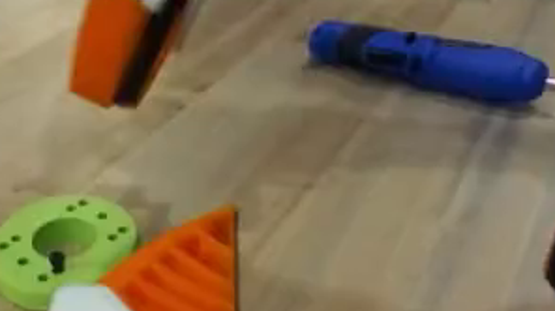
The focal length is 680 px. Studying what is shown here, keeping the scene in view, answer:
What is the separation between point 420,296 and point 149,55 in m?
0.209

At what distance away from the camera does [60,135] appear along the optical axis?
0.521 meters

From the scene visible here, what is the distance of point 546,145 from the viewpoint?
55.6 cm

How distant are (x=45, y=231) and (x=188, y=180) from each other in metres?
0.115

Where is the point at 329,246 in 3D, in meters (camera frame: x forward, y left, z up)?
(0.435, -0.033, -0.058)

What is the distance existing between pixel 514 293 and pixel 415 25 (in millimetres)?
397

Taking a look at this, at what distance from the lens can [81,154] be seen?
50.3 centimetres

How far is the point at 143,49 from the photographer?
1.077ft

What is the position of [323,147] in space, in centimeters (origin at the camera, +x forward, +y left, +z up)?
(53.2, -3.5, 0.6)

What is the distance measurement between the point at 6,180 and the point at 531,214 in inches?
14.40

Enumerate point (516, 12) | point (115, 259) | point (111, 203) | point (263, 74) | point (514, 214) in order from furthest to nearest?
point (516, 12) → point (263, 74) → point (514, 214) → point (111, 203) → point (115, 259)

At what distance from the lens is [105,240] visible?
0.394m

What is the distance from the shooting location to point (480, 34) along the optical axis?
2.393 ft

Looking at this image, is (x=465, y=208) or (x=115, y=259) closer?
(x=115, y=259)

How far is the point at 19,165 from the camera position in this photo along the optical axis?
0.487m

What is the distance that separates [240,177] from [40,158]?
14.9 centimetres

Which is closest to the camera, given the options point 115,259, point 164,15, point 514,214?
point 164,15

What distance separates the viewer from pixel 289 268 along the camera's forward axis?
16.35 inches

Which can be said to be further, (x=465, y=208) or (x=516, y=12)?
(x=516, y=12)

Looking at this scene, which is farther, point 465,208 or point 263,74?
point 263,74

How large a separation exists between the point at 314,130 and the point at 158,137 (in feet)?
0.407

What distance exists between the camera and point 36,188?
0.465 metres

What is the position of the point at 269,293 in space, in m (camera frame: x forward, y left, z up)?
(0.397, 0.005, -0.081)
